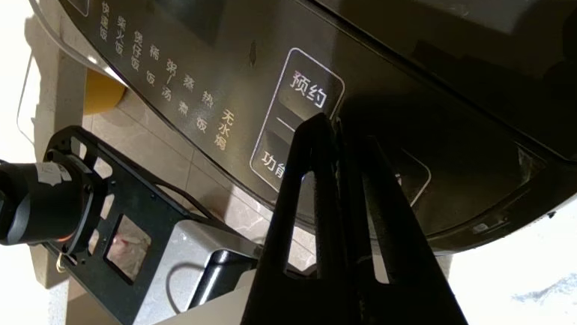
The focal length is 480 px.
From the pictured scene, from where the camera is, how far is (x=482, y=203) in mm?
115

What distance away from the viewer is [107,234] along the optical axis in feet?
1.71

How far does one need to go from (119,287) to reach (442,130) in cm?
47.2

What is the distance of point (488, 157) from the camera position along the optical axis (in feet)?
0.36

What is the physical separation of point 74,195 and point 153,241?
0.11 meters

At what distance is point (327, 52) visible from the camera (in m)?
0.12

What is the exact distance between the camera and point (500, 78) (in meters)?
0.10

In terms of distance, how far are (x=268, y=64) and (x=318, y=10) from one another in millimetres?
22

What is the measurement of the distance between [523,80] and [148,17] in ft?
0.38

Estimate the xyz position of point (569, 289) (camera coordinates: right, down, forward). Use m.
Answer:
(0.175, 0.079, 0.300)

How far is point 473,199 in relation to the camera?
11.6 centimetres

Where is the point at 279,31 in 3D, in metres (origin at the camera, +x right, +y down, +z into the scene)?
(-0.003, -0.035, 0.127)

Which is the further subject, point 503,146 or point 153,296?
point 153,296

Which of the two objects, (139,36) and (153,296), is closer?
(139,36)

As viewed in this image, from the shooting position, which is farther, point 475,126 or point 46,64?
point 46,64

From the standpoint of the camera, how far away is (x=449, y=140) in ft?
0.37

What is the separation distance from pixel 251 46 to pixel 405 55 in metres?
0.04

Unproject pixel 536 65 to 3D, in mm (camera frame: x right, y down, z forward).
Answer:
(49, -19, 95)

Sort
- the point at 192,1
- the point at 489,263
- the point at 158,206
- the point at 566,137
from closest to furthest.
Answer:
the point at 566,137 → the point at 192,1 → the point at 489,263 → the point at 158,206

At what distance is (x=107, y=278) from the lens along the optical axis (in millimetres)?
520

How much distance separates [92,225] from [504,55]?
0.51 meters

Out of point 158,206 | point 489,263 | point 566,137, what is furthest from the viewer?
point 158,206

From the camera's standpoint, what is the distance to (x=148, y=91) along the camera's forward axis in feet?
0.57
